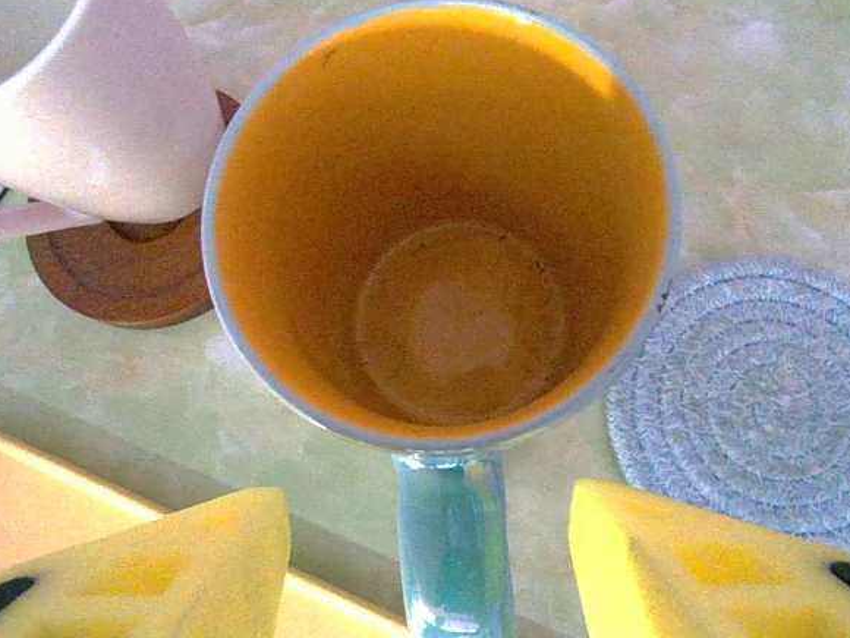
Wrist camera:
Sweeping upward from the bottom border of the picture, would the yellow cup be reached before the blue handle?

No.

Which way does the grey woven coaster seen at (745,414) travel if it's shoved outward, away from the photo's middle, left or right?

Right.

